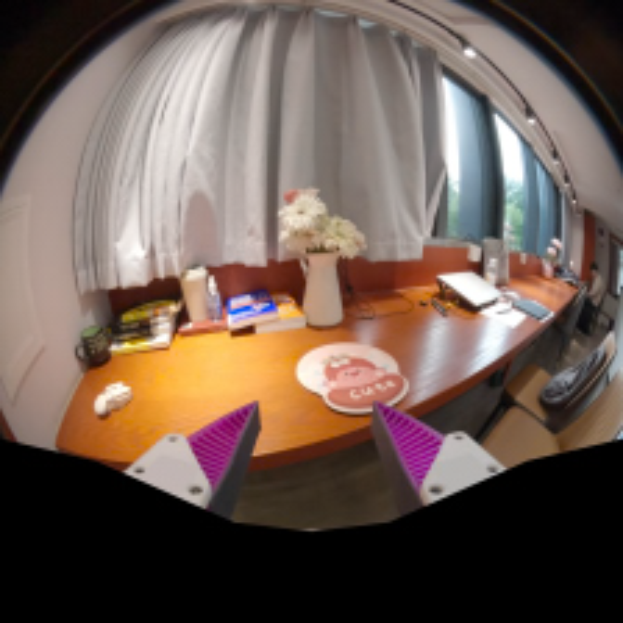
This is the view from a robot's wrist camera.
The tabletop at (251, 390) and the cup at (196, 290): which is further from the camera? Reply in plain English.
Comparing the tabletop at (251, 390) with the cup at (196, 290), the object at greater depth is the cup.
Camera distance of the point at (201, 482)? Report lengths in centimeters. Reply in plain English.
From the lens, the point at (201, 482) is about 6.5 cm away.
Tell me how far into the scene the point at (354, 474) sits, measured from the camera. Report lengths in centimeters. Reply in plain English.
The camera is separated from the point at (354, 474) by 98.6 cm.
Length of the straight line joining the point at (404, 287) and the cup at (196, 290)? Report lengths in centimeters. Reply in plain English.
The distance from the point at (404, 287) to the cup at (196, 290) is 87.1 cm.
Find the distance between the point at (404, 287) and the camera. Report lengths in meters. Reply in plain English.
From where the picture was taken, the point at (404, 287) is about 1.066 m away.
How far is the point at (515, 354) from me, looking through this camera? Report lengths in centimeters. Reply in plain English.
The range from the camera to the point at (515, 354) is 57.0 cm.
